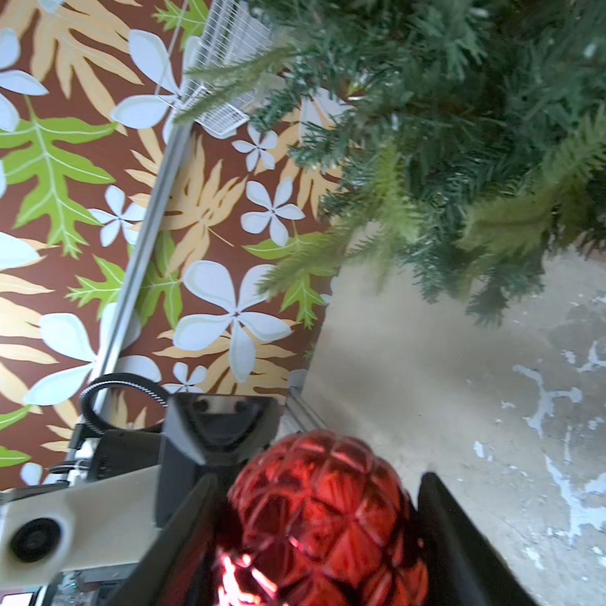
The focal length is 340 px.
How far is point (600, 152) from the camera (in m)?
0.139
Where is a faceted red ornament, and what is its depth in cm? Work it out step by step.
Location: (325, 544)
Endpoints: (238, 517), (410, 517)
Size in pixels = 410 - 238 = 172 px
True size: about 4.1 cm
Depth = focal length * true size / size in pixels = 340 * 4.1 / 172 = 8.1 cm
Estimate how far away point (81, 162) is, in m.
0.599
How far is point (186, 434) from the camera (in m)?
0.166
